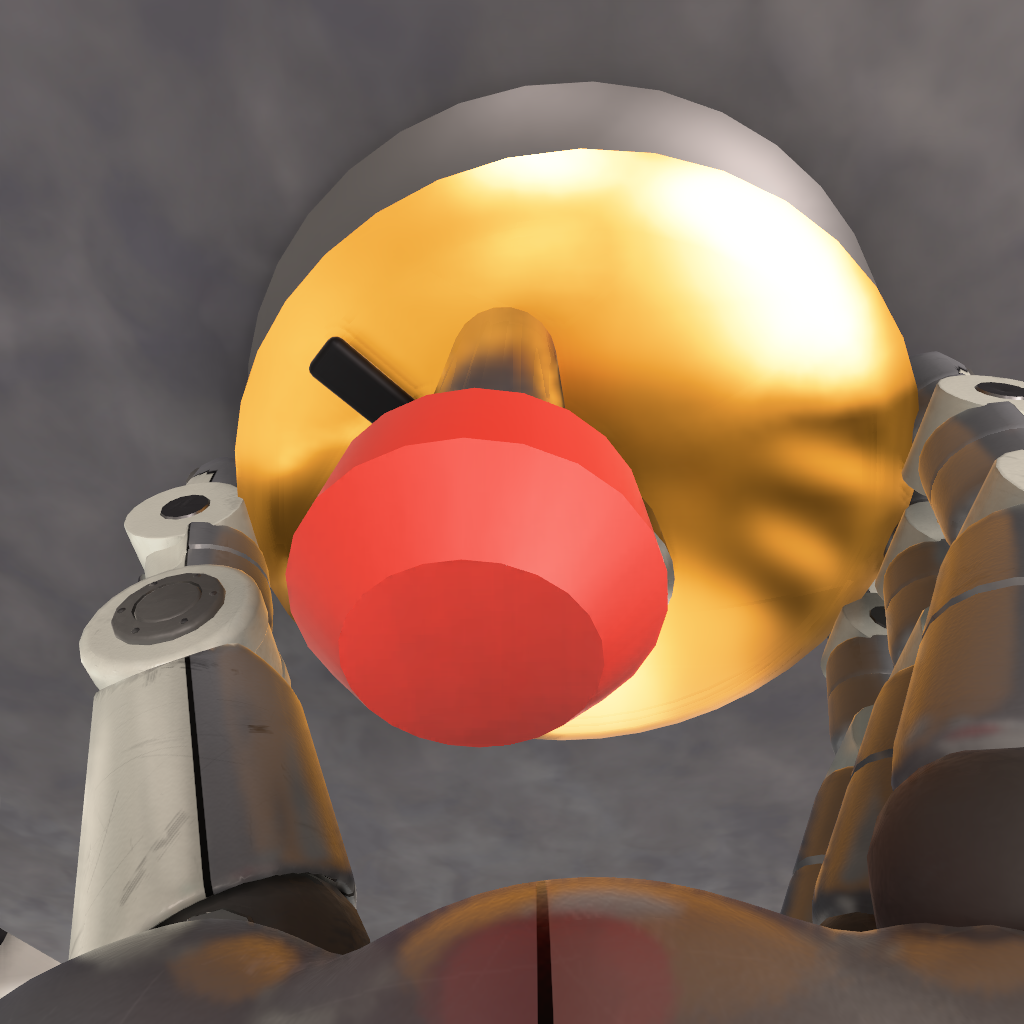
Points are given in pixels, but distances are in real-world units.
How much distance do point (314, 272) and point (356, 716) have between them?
0.663 ft

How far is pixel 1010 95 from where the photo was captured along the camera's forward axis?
127mm

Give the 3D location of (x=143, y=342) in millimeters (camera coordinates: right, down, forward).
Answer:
(-108, -50, 162)

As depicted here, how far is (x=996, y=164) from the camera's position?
0.134 m

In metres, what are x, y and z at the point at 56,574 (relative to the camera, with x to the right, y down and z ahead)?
(-0.173, 0.024, 0.210)

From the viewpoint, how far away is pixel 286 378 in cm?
11.5

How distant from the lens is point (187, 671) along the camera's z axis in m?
0.085

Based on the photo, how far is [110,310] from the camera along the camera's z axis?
0.157 metres

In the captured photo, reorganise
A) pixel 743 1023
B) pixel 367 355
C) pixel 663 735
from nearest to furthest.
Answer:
pixel 743 1023, pixel 367 355, pixel 663 735

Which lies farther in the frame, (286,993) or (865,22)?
(865,22)

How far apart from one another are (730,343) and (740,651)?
0.086m

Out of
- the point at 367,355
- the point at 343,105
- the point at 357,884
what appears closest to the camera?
the point at 367,355

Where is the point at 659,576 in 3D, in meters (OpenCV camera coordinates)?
(0.012, 0.005, 0.044)

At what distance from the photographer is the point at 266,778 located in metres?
0.073

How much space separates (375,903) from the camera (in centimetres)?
34.8

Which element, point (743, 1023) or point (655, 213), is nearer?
point (743, 1023)

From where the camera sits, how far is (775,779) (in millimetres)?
269

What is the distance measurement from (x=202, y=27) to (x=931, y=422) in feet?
0.590

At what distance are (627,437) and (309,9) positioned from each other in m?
0.117

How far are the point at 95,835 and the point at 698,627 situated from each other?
12.8cm

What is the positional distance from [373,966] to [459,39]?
0.161m

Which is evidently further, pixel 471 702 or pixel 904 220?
pixel 904 220

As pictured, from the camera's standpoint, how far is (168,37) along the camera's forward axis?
0.410 feet
